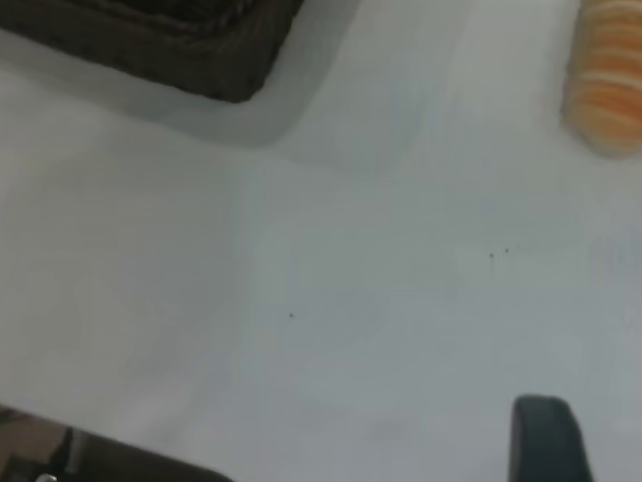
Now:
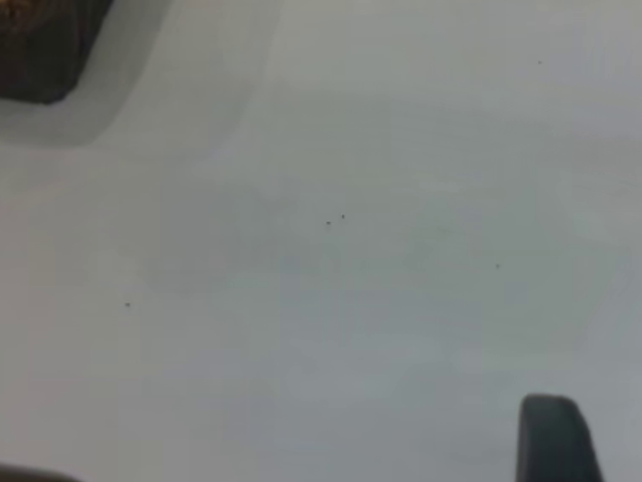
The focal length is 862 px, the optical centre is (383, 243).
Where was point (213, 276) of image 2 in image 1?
[376, 293]
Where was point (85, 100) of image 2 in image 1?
[270, 101]
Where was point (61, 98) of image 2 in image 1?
[248, 98]
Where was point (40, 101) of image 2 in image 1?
[229, 100]
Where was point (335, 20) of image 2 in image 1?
[522, 35]
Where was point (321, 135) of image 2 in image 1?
[495, 158]
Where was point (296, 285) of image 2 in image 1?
[455, 311]
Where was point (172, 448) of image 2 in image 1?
[324, 458]
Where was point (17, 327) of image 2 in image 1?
[193, 321]
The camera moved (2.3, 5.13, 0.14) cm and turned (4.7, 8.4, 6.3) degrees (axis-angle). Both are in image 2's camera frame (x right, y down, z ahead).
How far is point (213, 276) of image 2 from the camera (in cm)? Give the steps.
Same point in image 1: (376, 293)
Lens distortion: small
With the camera's turn undone = (376, 293) rotated by (-4.7, -8.4, -6.3) degrees = (258, 373)
Parallax in y = 373 - 276 = 97 px
Pixels from centre = 373 - 243 = 130 px
Depth = (focal length * move down - pixels from centre * move ahead) / parallax = (862 * 5.13 - 130 * 0.14) / 97 = (4422.06 - 18.2) / 97 = 4403.86 / 97 = 45.4 cm
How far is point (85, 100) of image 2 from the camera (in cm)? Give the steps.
Same point in image 1: (270, 101)
Lens distortion: small
With the camera's turn undone = (270, 101) rotated by (-4.7, -8.4, -6.3) degrees = (128, 190)
Parallax in y = 190 - 100 = 90 px
Pixels from centre = 190 - 243 = -53 px
Depth = (focal length * move down - pixels from centre * move ahead) / parallax = (862 * 5.13 - (-53) * 0.14) / 90 = (4422.06 - (-7.42)) / 90 = 4429.48 / 90 = 49.2 cm
